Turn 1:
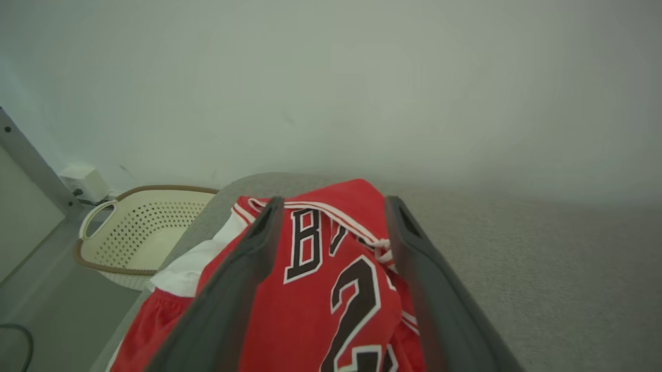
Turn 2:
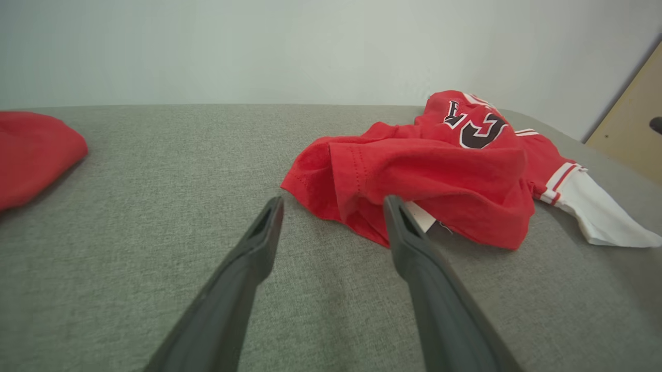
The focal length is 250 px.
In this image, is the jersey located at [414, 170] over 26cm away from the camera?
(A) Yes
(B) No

B

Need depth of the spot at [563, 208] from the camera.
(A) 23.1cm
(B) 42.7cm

A

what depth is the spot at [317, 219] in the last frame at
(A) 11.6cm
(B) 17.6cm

B

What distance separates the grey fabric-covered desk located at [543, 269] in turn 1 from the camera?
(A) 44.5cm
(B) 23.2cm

B

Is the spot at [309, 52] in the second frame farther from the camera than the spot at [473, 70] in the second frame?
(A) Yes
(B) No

B

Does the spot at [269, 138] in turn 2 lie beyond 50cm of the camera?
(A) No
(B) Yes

A

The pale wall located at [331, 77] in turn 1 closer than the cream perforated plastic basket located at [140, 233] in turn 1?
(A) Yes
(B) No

A

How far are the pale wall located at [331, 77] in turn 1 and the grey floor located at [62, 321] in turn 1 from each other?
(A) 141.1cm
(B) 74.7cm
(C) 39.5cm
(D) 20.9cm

B

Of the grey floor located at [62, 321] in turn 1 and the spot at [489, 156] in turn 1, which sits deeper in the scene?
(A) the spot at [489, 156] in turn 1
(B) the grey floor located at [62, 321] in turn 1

B

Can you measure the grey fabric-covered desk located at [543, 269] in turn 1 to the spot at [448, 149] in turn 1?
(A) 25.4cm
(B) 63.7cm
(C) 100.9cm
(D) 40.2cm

A

